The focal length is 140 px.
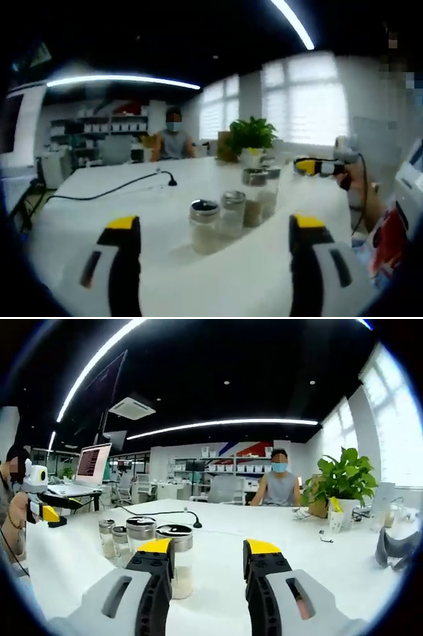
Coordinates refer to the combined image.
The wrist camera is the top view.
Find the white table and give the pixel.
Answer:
[99,224]

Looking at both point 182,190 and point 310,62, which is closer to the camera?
point 182,190

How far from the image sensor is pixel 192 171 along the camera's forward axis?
78.1cm

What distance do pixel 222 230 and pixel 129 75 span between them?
3841 mm

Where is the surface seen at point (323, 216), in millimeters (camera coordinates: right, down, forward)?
(286, 159, 252)

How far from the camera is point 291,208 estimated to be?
33.2cm

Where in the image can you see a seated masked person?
(173,139)

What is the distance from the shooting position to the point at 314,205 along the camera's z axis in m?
0.327

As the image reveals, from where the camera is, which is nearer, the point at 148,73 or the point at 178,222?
the point at 178,222

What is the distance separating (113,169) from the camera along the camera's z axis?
2.311ft

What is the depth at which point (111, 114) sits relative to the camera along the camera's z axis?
12.100ft

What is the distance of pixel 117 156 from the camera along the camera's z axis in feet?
4.813

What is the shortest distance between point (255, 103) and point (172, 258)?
3061 mm

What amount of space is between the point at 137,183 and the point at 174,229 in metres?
0.354

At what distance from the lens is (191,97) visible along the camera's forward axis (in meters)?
4.956

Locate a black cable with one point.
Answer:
(106, 193)

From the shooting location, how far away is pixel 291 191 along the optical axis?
1.516ft

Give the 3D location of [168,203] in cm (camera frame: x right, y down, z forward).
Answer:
(-13.7, 13.6, 36.7)

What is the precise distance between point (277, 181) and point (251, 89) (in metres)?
3.050

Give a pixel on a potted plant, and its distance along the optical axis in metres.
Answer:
(251, 135), 0.957 metres

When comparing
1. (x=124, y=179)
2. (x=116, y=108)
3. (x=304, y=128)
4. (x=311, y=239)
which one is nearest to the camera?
(x=311, y=239)
